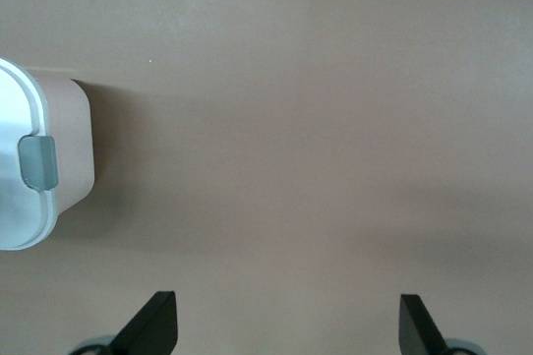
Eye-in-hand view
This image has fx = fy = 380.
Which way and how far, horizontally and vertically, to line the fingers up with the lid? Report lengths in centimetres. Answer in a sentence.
The move is 31.9 cm to the left and 1.2 cm up.
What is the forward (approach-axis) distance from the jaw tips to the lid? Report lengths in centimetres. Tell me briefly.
Roughly 27.9 cm.
